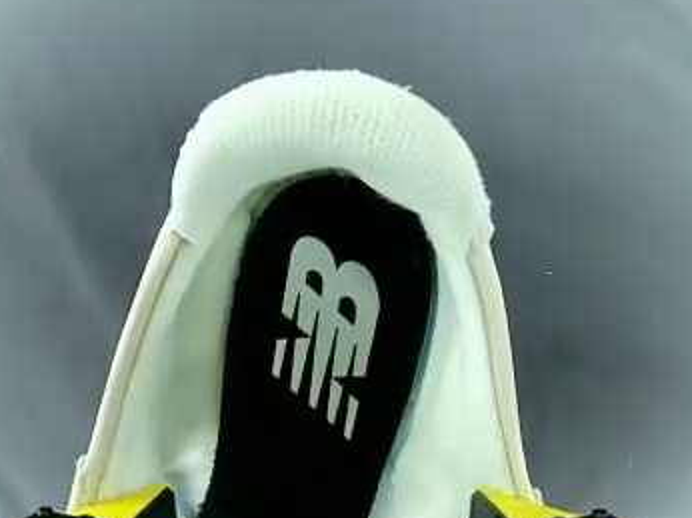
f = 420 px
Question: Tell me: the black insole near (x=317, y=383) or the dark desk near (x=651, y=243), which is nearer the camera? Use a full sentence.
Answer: Comparing the black insole near (x=317, y=383) with the dark desk near (x=651, y=243), the nearer to the camera is the black insole.

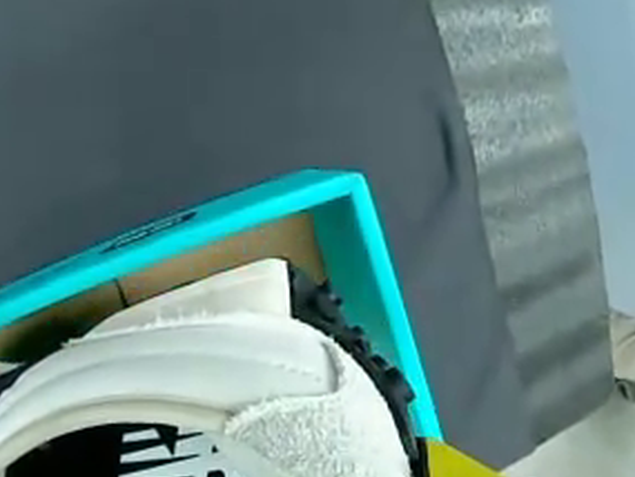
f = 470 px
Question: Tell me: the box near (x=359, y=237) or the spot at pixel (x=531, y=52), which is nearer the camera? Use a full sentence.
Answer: Comparing the box near (x=359, y=237) with the spot at pixel (x=531, y=52), the nearer to the camera is the box near (x=359, y=237).

